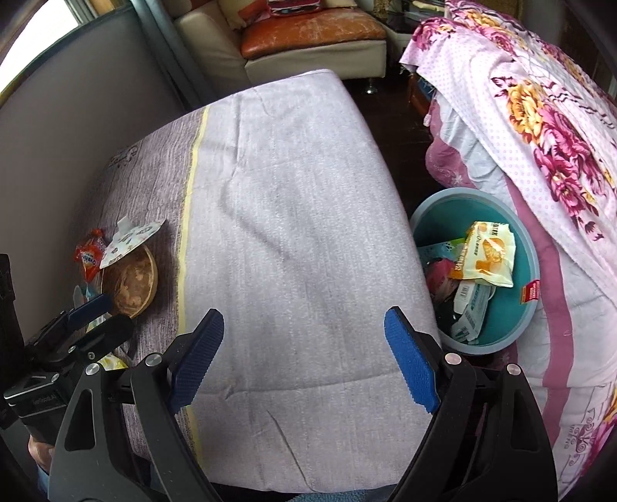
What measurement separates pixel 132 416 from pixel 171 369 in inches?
11.70

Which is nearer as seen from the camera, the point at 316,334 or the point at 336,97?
the point at 316,334

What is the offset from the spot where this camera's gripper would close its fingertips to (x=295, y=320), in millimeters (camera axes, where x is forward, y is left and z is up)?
(84, 9, -29)

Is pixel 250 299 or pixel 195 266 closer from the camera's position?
pixel 250 299

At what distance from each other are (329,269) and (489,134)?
1.313 ft

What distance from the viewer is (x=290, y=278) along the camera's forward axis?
229 mm

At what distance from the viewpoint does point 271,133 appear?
0.310 metres

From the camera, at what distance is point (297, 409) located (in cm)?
18.3

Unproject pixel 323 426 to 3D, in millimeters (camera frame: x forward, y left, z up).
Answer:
(173, -18, -162)

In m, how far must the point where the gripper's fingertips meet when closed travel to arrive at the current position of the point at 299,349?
0.092

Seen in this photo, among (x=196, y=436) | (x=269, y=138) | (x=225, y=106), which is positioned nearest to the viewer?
(x=196, y=436)

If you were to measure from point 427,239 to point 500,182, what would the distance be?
0.209 m

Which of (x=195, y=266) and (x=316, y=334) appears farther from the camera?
(x=195, y=266)

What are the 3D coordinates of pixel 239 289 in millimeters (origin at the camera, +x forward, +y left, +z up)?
(236, 67, -41)

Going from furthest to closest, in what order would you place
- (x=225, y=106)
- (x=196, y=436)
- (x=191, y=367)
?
1. (x=225, y=106)
2. (x=196, y=436)
3. (x=191, y=367)

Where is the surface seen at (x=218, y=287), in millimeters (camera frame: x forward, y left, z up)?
(241, 93, -41)

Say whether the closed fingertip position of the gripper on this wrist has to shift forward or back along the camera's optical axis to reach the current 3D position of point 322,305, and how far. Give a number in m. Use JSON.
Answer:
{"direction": "forward", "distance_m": 0.085}

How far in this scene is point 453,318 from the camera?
0.293m

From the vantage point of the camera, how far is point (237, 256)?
0.249 meters

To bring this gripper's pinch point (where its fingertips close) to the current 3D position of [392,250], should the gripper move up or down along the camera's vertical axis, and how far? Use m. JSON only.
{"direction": "up", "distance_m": 0.036}

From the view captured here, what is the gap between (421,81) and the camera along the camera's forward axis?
1.725 ft

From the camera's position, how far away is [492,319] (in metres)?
0.293

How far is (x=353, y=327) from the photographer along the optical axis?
0.202m

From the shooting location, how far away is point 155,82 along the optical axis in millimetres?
696

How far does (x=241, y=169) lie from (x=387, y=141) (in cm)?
85.8

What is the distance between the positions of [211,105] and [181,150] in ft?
0.410

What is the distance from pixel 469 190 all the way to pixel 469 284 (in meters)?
0.144
